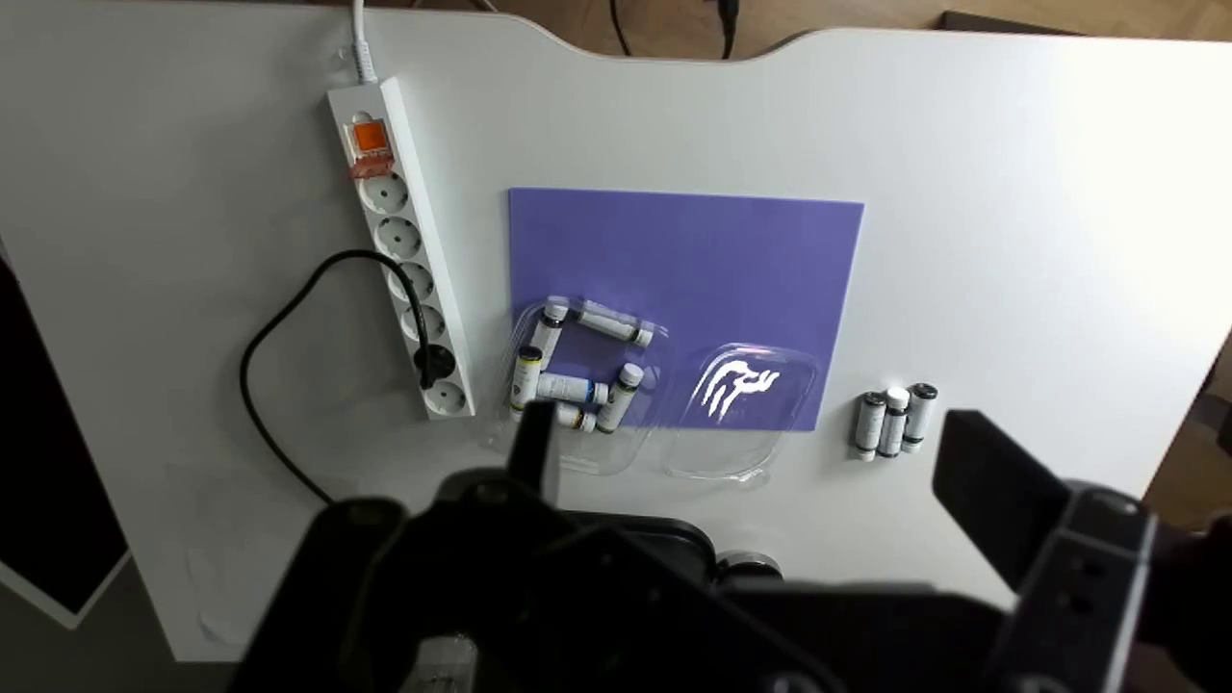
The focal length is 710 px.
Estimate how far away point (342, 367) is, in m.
0.722
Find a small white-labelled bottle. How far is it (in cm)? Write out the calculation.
Pixel: (566, 388)
Edges: (537, 384), (609, 393)
Span in pixels = sqrt((609 - 537)^2 + (393 - 384)^2) = 73 px
Physical span: about 7.3 cm
Distance from the camera = focal length * physical span / span in pixels = 710 * 7.3 / 73 = 71.0 cm
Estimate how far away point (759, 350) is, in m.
0.724
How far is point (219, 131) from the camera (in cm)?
60.2
